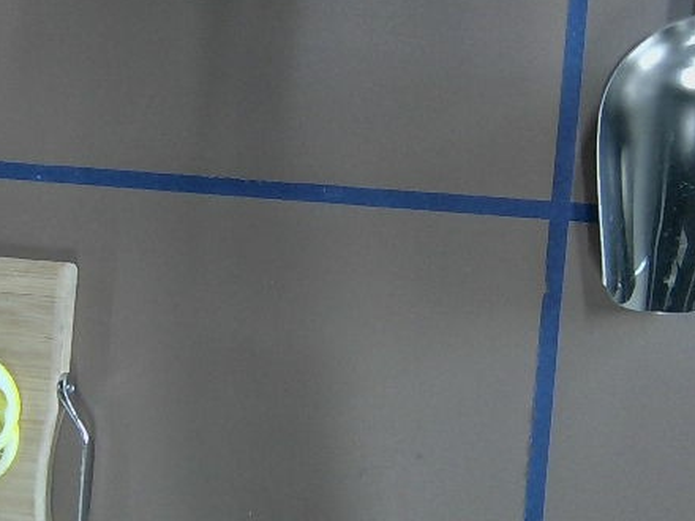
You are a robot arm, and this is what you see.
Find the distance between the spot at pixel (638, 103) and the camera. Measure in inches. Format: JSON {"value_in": 14.4}
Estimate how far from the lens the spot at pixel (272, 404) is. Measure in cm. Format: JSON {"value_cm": 40.2}
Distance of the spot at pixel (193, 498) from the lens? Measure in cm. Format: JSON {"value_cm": 40.4}
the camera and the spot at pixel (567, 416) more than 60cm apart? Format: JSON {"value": false}
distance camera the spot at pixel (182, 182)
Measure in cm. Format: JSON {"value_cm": 40.0}
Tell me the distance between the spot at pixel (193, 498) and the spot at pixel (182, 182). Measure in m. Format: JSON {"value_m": 0.176}
